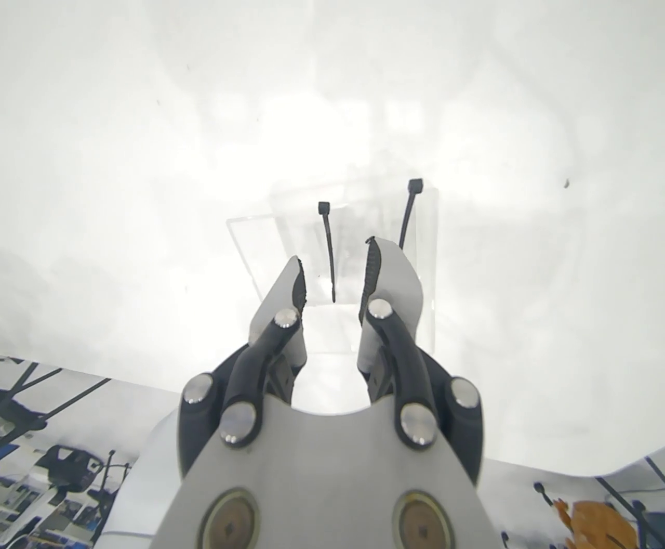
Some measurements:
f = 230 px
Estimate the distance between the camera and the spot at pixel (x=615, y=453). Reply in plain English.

Approximately 22.0 cm.

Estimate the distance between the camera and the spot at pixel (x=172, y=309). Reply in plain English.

Approximately 20.9 cm.

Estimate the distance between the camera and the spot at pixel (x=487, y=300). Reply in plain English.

Approximately 15.5 cm.

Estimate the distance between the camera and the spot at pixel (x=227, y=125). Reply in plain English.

Approximately 12.1 cm.

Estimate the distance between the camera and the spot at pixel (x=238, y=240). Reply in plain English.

Approximately 16.0 cm.

